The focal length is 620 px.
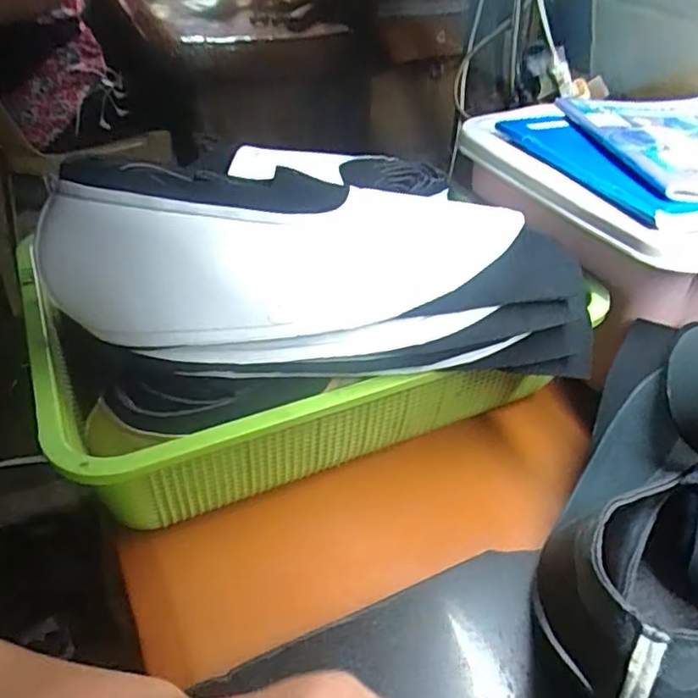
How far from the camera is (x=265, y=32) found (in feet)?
3.283

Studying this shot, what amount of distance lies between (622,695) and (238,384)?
0.252m

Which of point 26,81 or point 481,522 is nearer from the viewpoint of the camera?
point 481,522

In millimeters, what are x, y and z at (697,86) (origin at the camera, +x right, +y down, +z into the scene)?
(326, -245, 579)

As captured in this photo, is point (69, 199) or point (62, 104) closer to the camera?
point (69, 199)

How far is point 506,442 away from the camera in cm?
47.9

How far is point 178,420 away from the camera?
0.359m

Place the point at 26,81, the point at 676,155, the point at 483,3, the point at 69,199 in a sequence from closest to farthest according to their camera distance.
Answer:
1. the point at 69,199
2. the point at 676,155
3. the point at 483,3
4. the point at 26,81

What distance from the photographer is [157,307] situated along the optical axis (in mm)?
344

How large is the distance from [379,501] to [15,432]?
3.026 feet

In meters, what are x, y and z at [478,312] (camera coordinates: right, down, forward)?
(0.076, -0.022, 0.364)

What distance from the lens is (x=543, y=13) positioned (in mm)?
627

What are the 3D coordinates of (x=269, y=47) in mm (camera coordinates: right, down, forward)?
(-132, -502, 1031)

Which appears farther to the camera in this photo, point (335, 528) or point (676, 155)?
point (676, 155)

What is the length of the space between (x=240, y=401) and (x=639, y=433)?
0.252m

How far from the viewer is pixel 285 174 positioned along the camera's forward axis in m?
0.375

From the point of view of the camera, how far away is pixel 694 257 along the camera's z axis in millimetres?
412

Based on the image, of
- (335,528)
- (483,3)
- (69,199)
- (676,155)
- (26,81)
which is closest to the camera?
(69,199)

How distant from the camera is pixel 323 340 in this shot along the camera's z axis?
360mm

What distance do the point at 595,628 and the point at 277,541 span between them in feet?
0.647

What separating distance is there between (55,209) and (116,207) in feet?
0.123

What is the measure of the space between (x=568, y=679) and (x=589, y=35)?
24.82 inches

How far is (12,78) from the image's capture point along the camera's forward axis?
1048 millimetres
